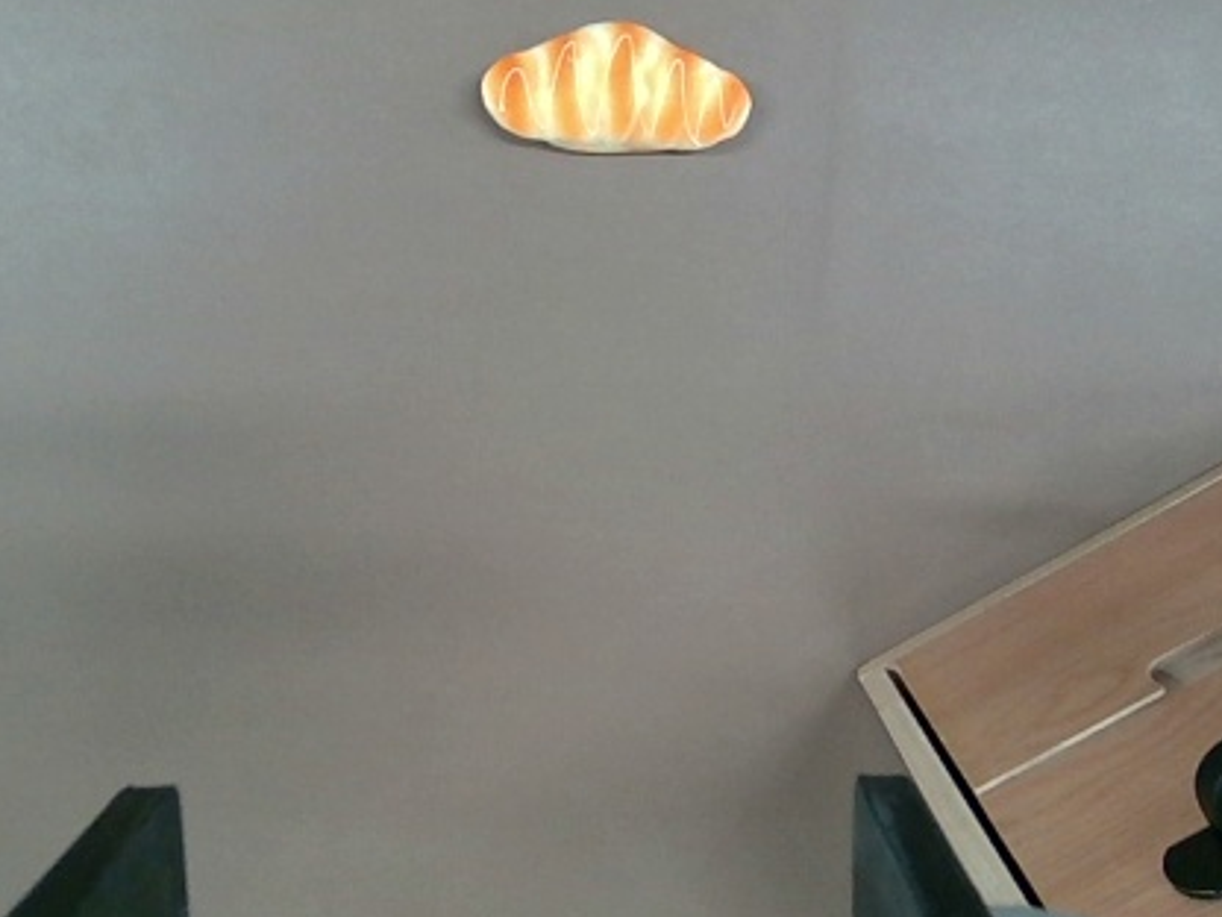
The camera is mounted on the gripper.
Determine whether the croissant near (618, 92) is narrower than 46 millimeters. no
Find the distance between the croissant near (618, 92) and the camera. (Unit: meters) 0.563 meters
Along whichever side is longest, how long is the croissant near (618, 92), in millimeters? 134 millimeters
